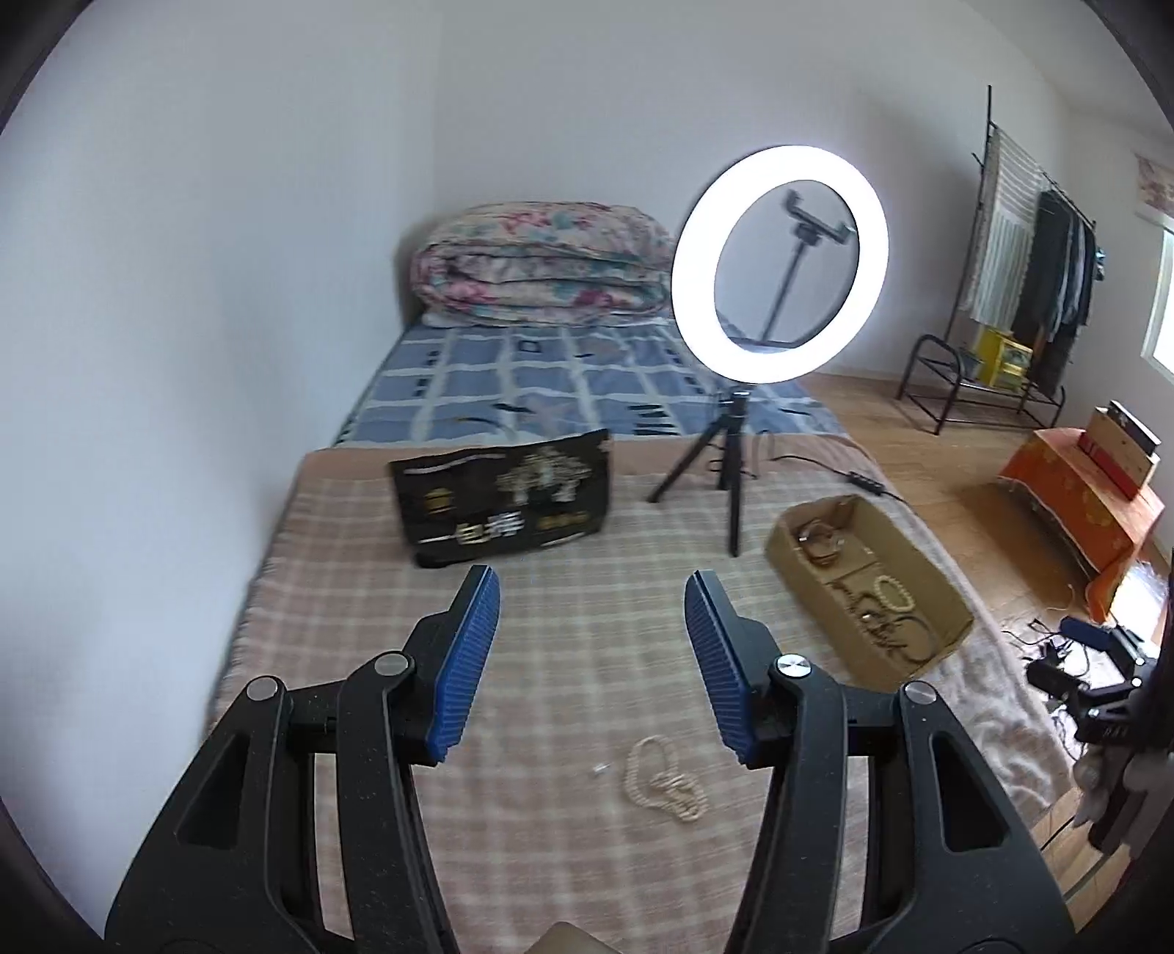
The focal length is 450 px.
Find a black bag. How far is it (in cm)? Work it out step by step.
Position in the image: (478, 501)
Endpoints: (400, 516), (609, 481)
Size in pixels = sqrt((609 - 400)^2 + (516 - 481)^2) = 212 px
True size: about 23.0 cm
Distance from the camera = focal length * true size / size in pixels = 450 * 23.0 / 212 = 48.8 cm
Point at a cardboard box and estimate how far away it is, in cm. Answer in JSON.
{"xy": [878, 548], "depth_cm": 51.6}
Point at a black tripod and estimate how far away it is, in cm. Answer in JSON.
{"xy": [808, 230], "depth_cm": 34.2}
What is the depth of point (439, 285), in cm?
106.3
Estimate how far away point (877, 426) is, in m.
1.57
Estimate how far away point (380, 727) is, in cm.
6.0
